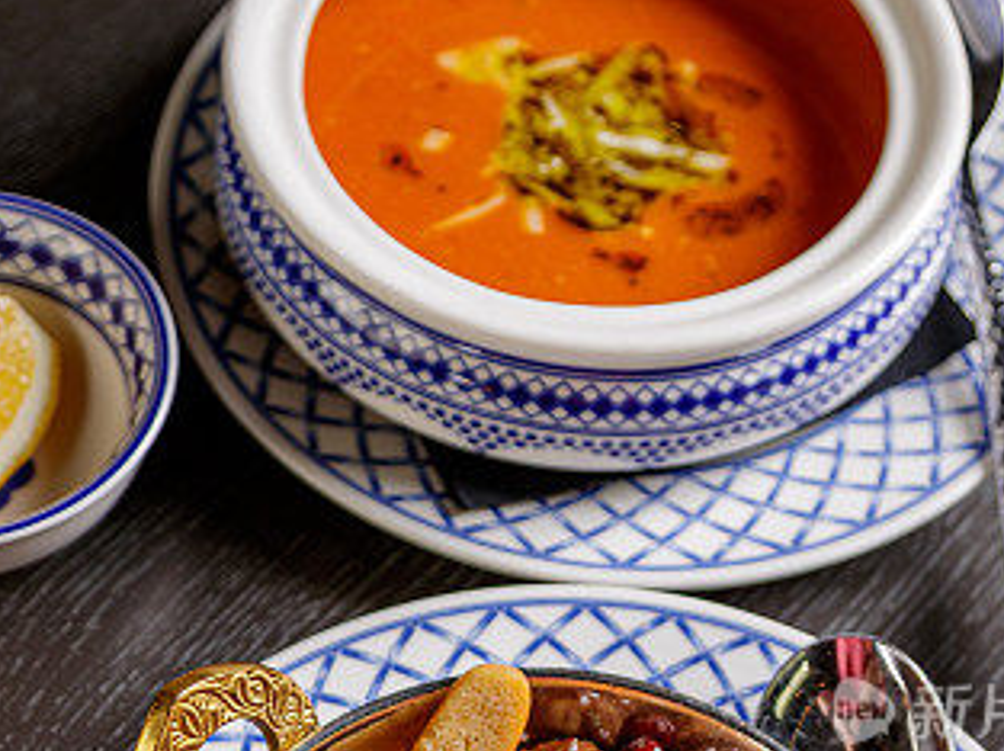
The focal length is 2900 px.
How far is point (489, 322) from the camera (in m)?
0.73
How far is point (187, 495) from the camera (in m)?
0.80
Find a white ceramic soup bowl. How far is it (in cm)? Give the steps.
Position in the image: (566, 348)
Edge pixels: (219, 136), (951, 213)
Size in pixels = sqrt((951 - 219)**2 + (213 - 136)**2) = 736 px
True size ~ 19.1 cm
Distance from the camera = focal length * true size / size in pixels = 2900 * 19.1 / 736 = 75.3 cm
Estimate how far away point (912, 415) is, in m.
0.81
